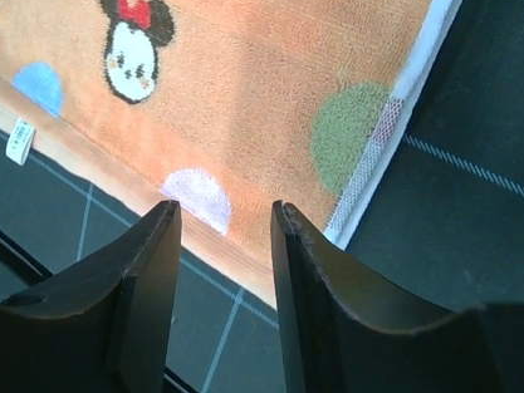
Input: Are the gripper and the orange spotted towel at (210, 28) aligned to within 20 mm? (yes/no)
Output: Yes.
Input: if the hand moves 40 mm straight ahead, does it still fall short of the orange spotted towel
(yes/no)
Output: Yes.
